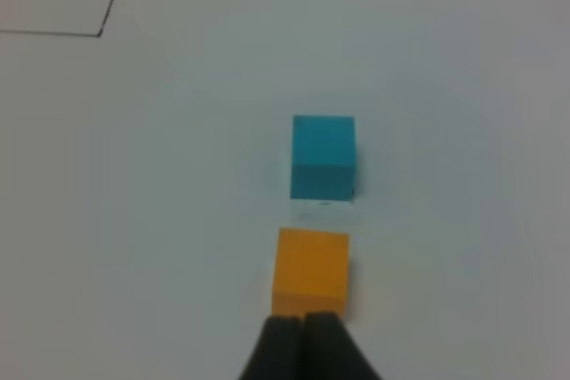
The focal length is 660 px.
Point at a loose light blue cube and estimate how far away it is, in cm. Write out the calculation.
Pixel: (322, 156)
Opposite edges: (322, 201), (325, 116)
Span in pixels = sqrt((325 - 322)^2 + (201 - 116)^2) = 85 px
Actual span ≈ 5.5 cm
Depth = focal length * actual span / span in pixels = 660 * 5.5 / 85 = 42.7 cm
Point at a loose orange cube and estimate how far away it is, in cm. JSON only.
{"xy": [310, 271], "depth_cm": 36.1}
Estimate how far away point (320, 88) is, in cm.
49.6
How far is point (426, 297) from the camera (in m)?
0.393
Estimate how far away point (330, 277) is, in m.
0.360
